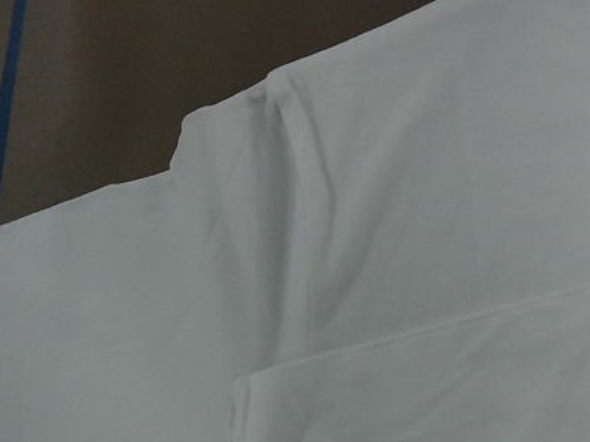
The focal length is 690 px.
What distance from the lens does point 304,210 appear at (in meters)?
0.33

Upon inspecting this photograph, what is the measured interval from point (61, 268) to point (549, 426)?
0.25 m

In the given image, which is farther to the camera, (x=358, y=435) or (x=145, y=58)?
(x=145, y=58)

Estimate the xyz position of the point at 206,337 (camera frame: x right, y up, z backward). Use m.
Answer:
(-0.042, -0.055, -0.326)

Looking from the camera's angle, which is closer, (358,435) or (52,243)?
(358,435)

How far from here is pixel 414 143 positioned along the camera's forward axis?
0.32m

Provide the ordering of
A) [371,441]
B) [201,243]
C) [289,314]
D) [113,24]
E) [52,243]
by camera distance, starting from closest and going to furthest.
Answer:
[371,441], [289,314], [201,243], [52,243], [113,24]

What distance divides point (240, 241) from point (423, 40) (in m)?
0.13

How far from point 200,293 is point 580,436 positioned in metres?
0.17

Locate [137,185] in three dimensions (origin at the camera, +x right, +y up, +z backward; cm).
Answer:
(-8.3, 1.9, -36.2)

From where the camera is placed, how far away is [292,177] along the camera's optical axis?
0.34 metres

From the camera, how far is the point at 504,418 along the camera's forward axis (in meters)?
0.28

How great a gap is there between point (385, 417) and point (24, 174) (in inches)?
9.44

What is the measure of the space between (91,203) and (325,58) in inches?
5.74

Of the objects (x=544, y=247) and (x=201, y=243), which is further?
(x=201, y=243)

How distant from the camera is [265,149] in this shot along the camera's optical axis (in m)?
0.34

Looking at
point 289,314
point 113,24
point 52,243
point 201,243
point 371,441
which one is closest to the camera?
point 371,441

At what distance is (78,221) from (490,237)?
0.695 ft

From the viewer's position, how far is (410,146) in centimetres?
32.3

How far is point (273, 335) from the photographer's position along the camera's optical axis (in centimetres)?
31.7

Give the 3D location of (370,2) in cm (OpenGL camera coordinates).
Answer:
(3.8, 11.2, -35.3)

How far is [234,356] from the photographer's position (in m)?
0.32

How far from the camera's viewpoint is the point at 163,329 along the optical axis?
33.4 cm
